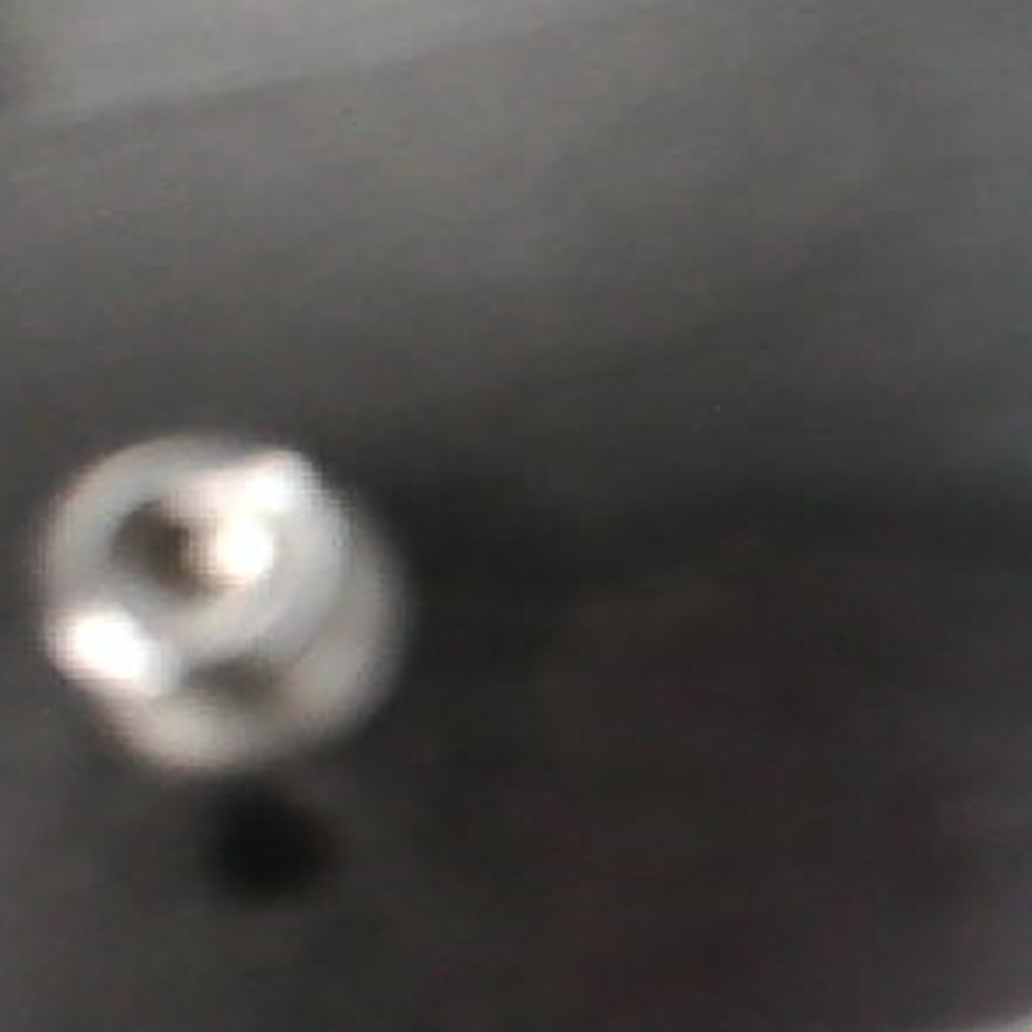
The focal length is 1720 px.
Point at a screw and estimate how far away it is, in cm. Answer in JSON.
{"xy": [222, 596], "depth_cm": 13.6}
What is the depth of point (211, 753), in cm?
13.0
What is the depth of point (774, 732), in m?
0.123
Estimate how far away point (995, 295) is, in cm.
14.0
